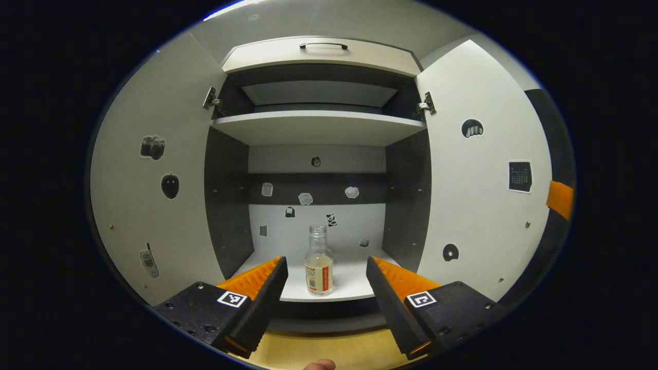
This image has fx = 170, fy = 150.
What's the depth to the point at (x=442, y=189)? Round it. 25 cm
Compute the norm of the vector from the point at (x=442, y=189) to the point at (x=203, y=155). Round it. 46 cm
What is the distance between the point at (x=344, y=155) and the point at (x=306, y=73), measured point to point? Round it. 32 cm
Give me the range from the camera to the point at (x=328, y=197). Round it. 53 cm
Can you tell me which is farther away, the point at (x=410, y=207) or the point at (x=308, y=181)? the point at (x=308, y=181)
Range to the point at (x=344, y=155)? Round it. 53 cm
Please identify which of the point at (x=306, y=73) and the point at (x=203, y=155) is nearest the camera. the point at (x=203, y=155)
